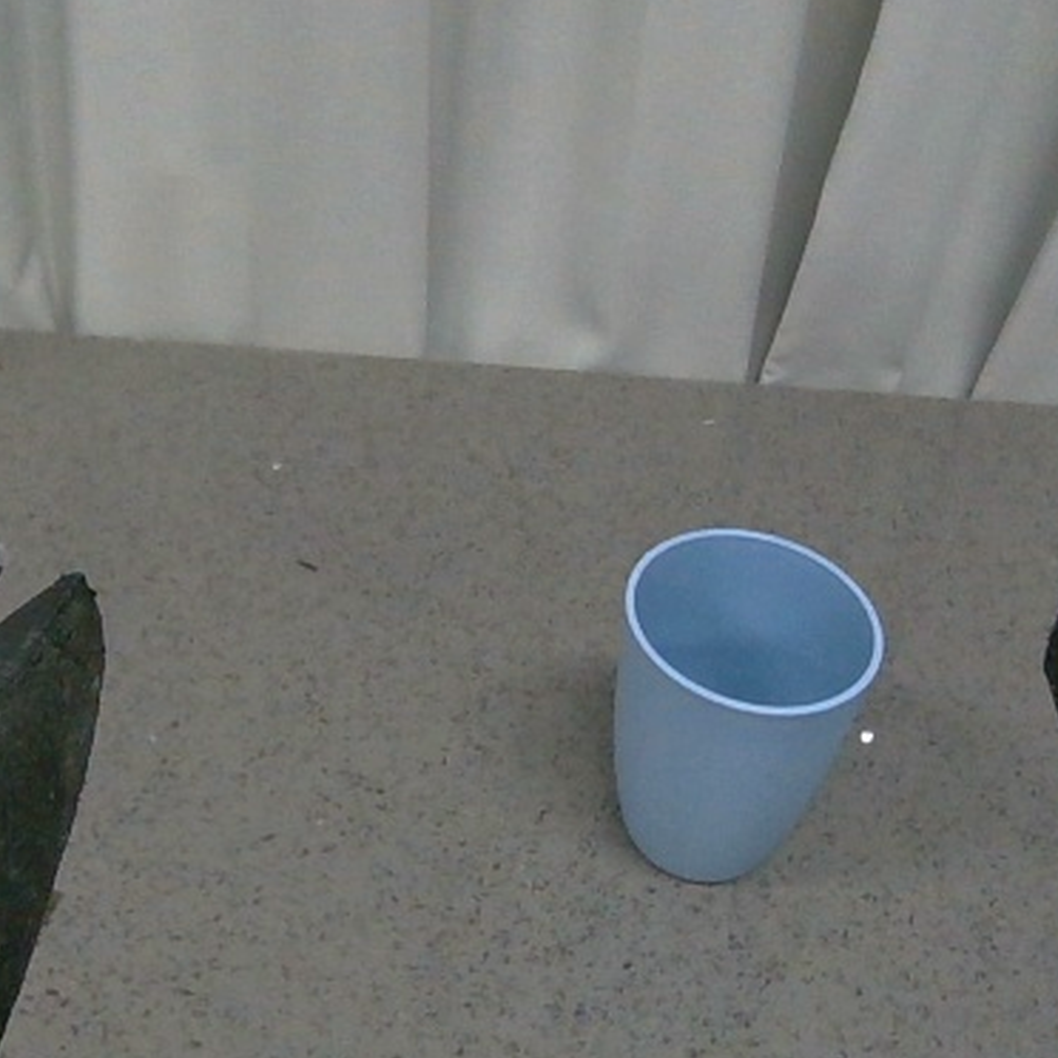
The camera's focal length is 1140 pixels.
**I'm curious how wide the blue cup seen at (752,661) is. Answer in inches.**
2.7 in

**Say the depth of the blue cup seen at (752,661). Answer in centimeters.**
40.1 cm

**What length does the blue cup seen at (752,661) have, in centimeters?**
11.8 cm

